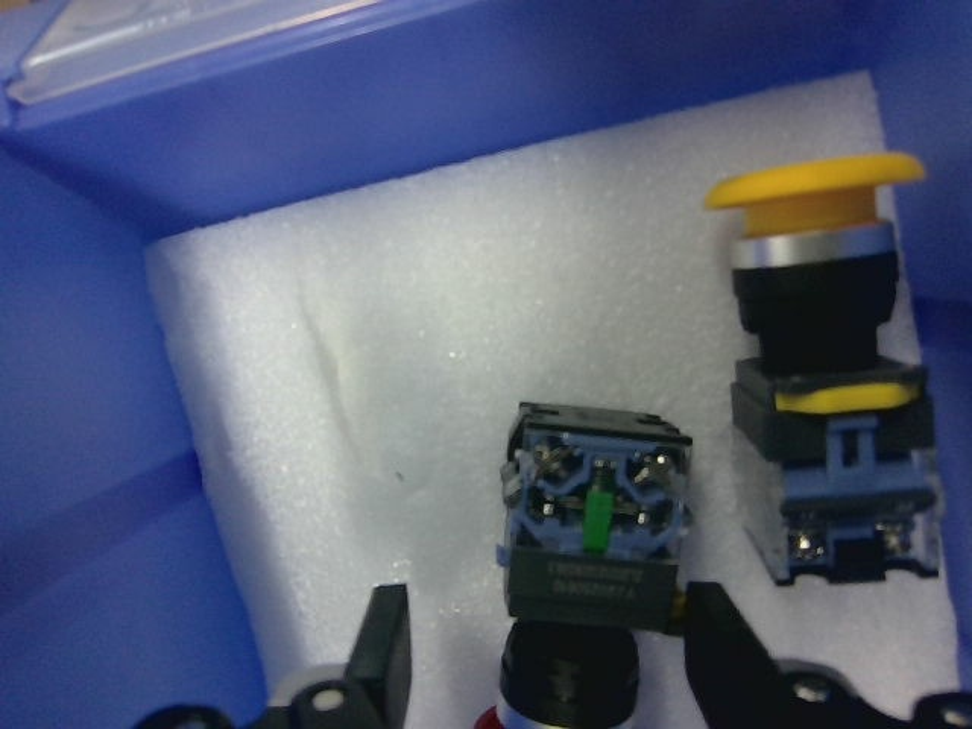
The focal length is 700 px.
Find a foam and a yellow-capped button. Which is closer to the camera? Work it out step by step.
Foam: pixel (359, 334), depth ≈ 16.8 cm
Yellow-capped button: pixel (825, 193), depth ≈ 12.5 cm
Compare the depths: 12.5 < 16.8
Closer: yellow-capped button
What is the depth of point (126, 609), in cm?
14.2
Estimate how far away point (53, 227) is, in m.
0.144
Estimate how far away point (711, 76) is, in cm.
14.8
